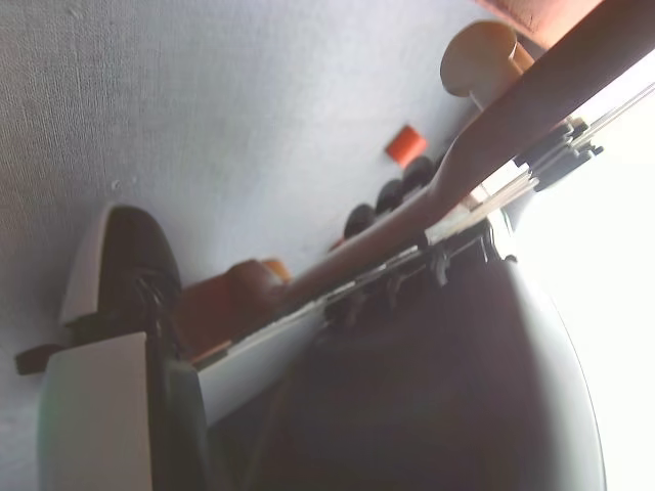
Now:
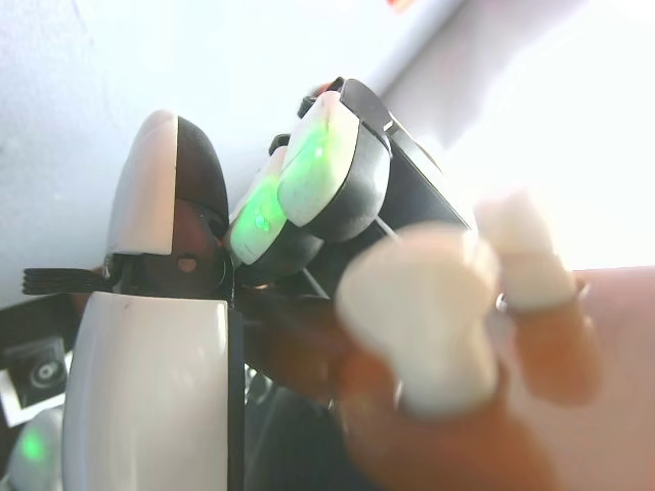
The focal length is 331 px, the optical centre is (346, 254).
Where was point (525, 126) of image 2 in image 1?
[557, 231]
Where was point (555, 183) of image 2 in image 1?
[610, 279]
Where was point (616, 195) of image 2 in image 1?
out of view
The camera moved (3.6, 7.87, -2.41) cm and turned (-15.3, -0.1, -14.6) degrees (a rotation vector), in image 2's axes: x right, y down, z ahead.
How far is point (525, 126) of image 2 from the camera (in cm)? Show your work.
In image 1: (557, 231)
Lens distortion: small
Corrected for the turn = (557, 231) rotated by (15.3, 0.1, 14.6) degrees = (575, 197)
Disparity in y = 197 − 126 = 71 px
Pixels from centre = 197 − 254 = -57 px
Depth = (focal length × move down − pixels from centre × move ahead) / disparity = (331 × 7.87 − (-57) × (-2.41)) / 71 = (2604.97 − 137.37) / 71 = 2467.6 / 71 = 34.8 cm
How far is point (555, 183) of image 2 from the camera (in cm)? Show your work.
In image 1: (610, 279)
Lens distortion: small
Corrected for the turn = (610, 279) rotated by (15.3, 0.1, 14.6) degrees = (604, 257)
Disparity in y = 257 − 183 = 74 px
Pixels from centre = 257 − 254 = 3 px
Depth = (focal length × move down − pixels from centre × move ahead) / disparity = (331 × 7.87 − 3 × (-2.41)) / 74 = (2604.97 − (-7.23)) / 74 = 2612.2 / 74 = 35.3 cm
